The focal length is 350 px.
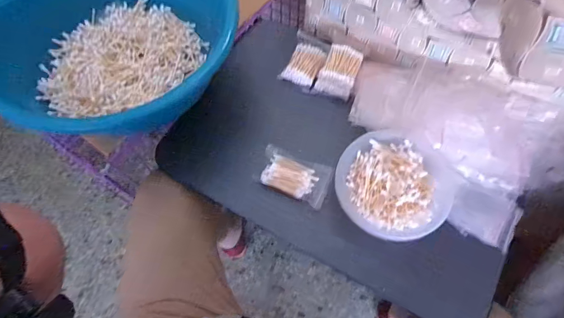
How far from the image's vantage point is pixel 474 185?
565mm

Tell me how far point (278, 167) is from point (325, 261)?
509mm

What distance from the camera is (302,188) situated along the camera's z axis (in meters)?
0.561

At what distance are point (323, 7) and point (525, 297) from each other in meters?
0.674

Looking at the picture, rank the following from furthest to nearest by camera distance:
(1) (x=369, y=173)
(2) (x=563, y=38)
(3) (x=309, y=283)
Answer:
1. (3) (x=309, y=283)
2. (1) (x=369, y=173)
3. (2) (x=563, y=38)

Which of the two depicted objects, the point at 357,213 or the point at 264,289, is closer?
the point at 357,213

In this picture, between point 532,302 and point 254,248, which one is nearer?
point 532,302

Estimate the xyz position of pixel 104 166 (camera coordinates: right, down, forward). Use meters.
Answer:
(-0.303, 0.013, 0.601)

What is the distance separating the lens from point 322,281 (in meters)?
0.978

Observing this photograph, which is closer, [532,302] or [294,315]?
[532,302]

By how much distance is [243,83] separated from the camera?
2.647ft

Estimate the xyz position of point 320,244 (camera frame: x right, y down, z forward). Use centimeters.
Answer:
(10.9, 24.2, 98.8)

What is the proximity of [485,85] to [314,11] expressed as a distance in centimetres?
33.2

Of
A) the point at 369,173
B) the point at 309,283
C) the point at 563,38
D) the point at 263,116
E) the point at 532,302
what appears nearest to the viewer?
the point at 563,38

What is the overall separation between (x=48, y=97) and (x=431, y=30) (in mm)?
635

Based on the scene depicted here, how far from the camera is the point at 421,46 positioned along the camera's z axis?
23.76 inches

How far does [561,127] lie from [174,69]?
67.4cm

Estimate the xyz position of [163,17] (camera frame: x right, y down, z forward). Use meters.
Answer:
(-0.230, -0.274, 0.682)

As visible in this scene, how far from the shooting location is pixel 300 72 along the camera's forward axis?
2.160 feet

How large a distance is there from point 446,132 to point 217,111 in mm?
472

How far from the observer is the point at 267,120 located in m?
0.873

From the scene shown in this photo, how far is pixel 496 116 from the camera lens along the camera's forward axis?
572 millimetres

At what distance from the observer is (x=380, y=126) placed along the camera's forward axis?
0.600m
